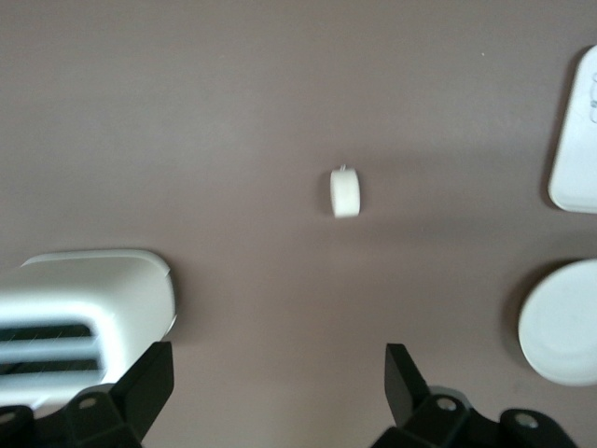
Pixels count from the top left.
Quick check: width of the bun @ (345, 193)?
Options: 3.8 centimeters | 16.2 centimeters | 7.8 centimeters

3.8 centimeters

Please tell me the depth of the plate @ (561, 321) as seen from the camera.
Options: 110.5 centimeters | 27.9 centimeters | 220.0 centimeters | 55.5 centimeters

55.5 centimeters

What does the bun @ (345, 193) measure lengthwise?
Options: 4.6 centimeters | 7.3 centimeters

7.3 centimeters

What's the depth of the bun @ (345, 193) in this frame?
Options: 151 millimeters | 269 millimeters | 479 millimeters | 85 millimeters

479 millimeters

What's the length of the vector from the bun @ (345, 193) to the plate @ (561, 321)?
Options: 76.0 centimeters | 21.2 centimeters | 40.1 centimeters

40.1 centimeters

